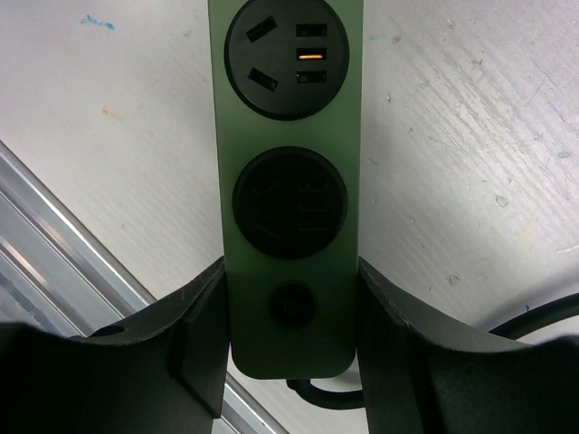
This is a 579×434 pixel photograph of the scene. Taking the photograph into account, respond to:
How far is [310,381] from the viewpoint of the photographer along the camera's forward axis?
0.554 ft

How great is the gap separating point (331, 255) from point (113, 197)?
11.4cm

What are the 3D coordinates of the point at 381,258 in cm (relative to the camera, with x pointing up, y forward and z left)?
(-1.5, 14.8, -3.5)

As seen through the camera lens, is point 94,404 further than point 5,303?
No

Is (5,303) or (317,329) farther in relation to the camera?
(5,303)

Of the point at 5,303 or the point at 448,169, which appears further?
the point at 5,303

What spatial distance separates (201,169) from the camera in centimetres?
15.6

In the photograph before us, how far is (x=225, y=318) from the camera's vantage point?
12.8cm

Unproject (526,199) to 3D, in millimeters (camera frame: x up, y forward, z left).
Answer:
(9, 130, -85)

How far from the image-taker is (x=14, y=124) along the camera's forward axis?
0.173 m

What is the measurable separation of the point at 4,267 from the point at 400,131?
0.713 ft

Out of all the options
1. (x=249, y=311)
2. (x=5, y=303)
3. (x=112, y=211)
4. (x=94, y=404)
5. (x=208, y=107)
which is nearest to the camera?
(x=94, y=404)

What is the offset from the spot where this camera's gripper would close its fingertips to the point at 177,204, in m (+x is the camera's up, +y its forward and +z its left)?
(0.026, 0.014, 0.053)

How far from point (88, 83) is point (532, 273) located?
0.203 m

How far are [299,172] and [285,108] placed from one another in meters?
0.019

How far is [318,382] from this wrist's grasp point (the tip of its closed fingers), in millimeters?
63

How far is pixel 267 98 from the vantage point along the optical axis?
0.105 m

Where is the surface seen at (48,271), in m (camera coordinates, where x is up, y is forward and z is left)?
(-0.026, 0.188, 0.133)

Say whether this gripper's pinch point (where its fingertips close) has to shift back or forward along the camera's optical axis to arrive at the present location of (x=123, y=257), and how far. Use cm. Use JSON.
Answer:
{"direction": "forward", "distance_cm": 2.8}

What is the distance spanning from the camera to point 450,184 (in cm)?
13.5

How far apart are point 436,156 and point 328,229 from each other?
5.4 cm

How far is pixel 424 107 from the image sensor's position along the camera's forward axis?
0.130 metres

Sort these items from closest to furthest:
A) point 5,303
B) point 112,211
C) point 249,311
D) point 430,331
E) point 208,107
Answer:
point 430,331 → point 249,311 → point 208,107 → point 112,211 → point 5,303

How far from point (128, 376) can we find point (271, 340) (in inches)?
3.09

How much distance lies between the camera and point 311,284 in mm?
124

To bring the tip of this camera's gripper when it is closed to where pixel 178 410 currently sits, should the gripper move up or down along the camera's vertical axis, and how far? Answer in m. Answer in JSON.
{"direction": "down", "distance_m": 0.024}

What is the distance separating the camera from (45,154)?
173 millimetres
